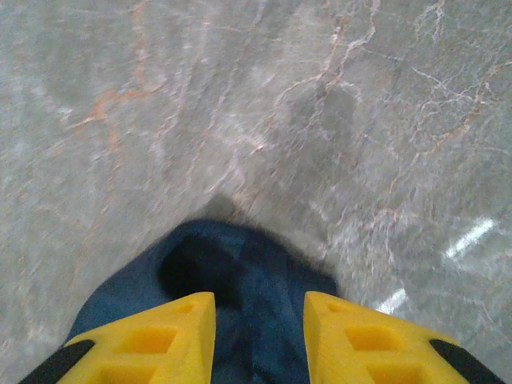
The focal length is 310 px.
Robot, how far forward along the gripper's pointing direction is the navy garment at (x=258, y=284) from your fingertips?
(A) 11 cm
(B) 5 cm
B
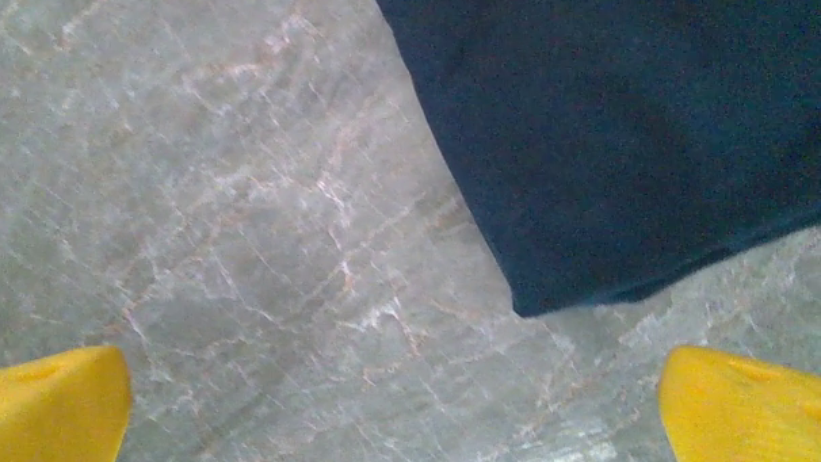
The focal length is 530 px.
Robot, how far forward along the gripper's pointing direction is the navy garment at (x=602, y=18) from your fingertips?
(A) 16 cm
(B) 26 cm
A
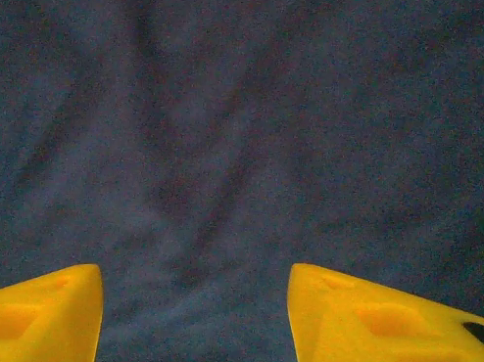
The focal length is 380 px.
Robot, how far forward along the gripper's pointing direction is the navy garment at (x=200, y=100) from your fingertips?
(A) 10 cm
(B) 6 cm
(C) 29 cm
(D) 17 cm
A
